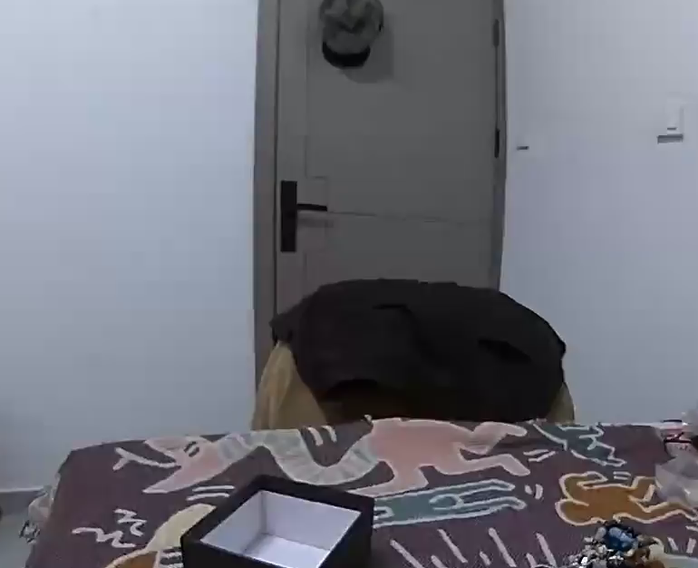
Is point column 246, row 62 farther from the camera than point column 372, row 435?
yes
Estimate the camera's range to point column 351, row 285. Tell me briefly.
About 0.97 m from the camera.
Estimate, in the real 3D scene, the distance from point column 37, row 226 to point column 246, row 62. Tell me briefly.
That's roughly 0.86 m.
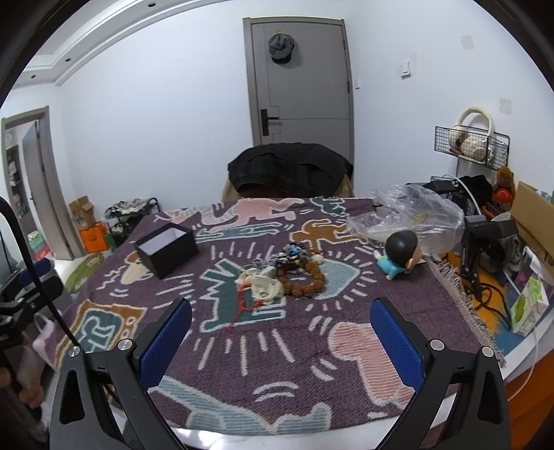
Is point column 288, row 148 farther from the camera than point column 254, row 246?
yes
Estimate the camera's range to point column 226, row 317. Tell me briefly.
About 0.30 m from the camera.
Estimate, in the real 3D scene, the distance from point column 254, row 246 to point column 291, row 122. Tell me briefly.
That's roughly 1.52 m.
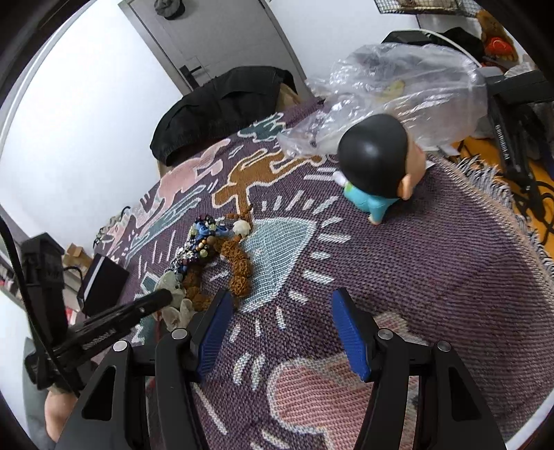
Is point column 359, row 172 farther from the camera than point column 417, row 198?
no
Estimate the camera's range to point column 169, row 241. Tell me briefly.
About 0.31 m from the camera.
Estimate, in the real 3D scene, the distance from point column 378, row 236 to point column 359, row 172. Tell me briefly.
That's roughly 0.06 m.
